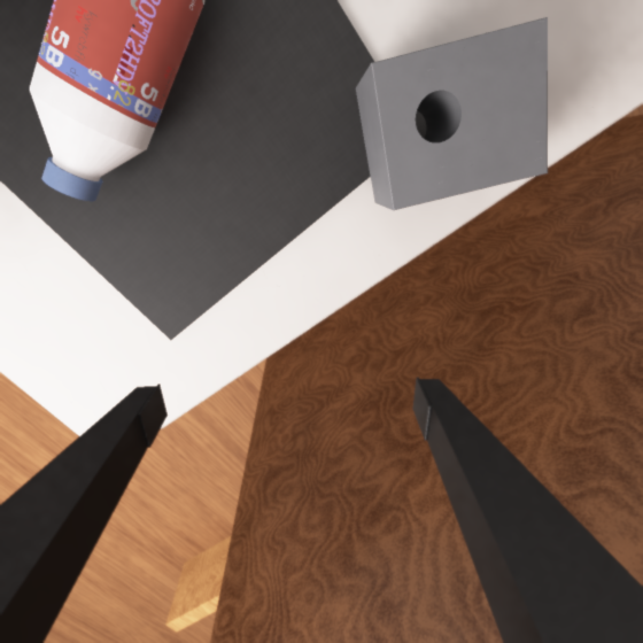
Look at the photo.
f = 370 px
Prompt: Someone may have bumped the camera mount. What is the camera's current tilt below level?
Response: 68 deg

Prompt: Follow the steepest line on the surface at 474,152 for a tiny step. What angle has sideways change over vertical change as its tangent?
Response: 90 deg

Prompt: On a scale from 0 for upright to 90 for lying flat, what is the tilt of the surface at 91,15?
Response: 88 deg

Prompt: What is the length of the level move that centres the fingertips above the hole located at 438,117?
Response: 128 millimeters

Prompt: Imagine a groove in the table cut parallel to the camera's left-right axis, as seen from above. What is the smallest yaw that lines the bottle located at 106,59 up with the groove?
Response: 59 deg

